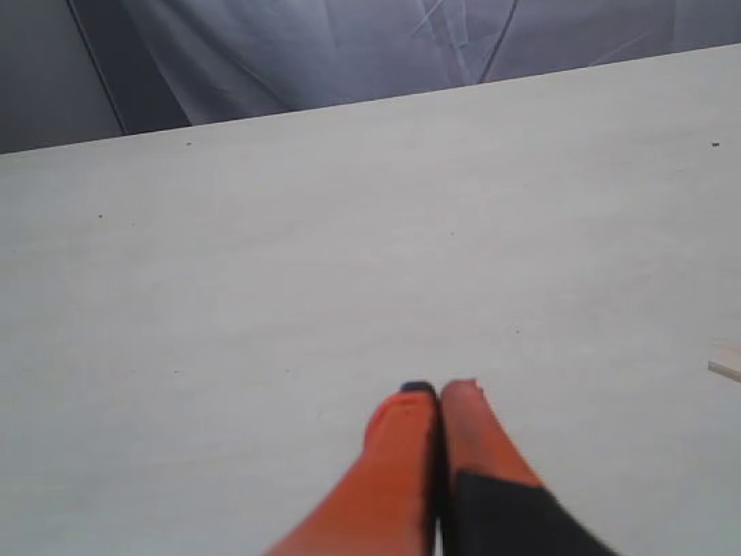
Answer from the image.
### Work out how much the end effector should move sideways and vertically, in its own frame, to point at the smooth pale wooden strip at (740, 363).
15.3 cm to the right, 10.1 cm down

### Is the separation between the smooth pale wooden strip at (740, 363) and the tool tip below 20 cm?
no

